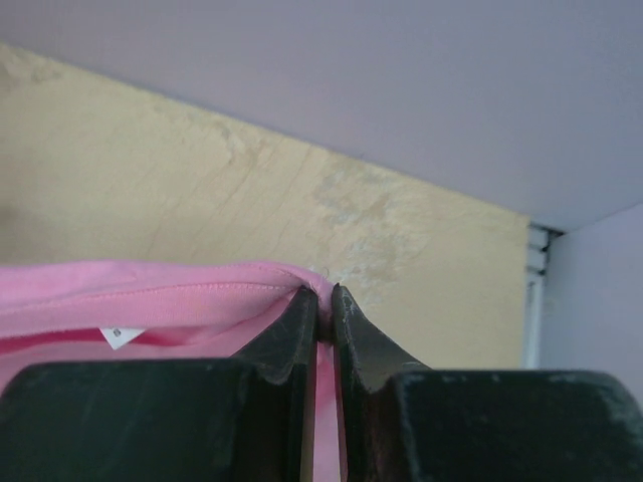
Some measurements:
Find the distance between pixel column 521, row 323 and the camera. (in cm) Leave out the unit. 42.5
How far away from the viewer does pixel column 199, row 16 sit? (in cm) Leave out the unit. 31.2
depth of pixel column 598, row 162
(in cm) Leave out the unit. 35.7
